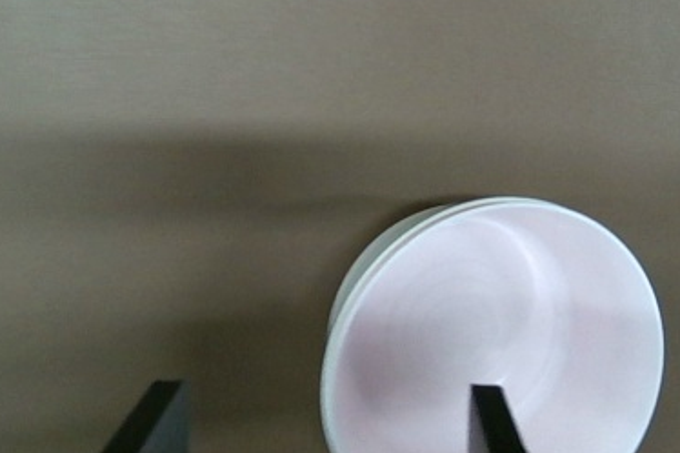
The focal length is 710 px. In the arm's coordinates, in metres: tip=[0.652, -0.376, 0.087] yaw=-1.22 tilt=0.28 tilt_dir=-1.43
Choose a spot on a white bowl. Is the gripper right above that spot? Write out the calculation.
White bowl: at (350, 291)
Where the gripper would land: (270, 283)
Gap right in the picture ≈ 0.022 m
Gap up in the picture ≈ 0.006 m
Picture right, in the arm's axes = (cos(yaw), sin(yaw)) = (cos(-1.22), sin(-1.22)) = (0.344, -0.939)
Picture up, in the arm's axes = (-sin(yaw), cos(yaw)) = (0.939, 0.344)
Move = gap right * picture right + gap up * picture up = 0.022 * (0.344, -0.939) + 0.006 * (0.939, 0.344) = (0.013, -0.019) m
New position = tip + move = (0.652, -0.376) + (0.013, -0.019) = (0.665, -0.395) m
Length of the move = sqrt(0.013^2 + (-0.019)^2) = 0.023 m
Lined up (within 0.02 m)? 0.023 >= 0.02, so no
